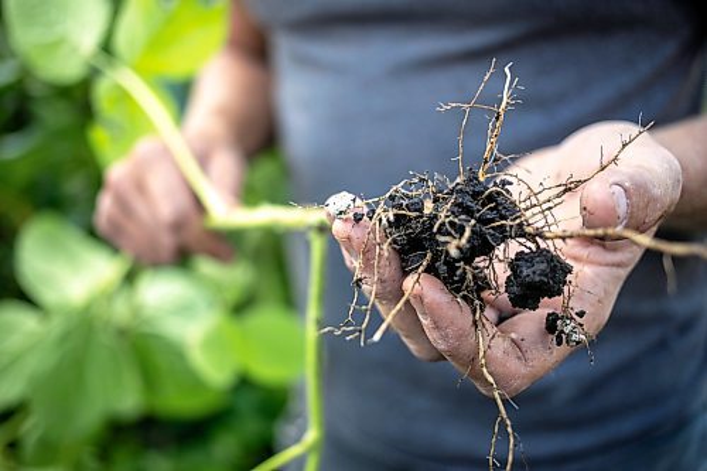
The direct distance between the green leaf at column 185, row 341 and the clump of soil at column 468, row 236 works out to 52 cm.
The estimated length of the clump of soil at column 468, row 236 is 8 cm.
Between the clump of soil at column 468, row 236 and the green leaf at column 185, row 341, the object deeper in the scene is the green leaf.
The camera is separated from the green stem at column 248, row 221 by 72 cm.
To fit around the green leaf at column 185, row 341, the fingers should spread 8 cm.
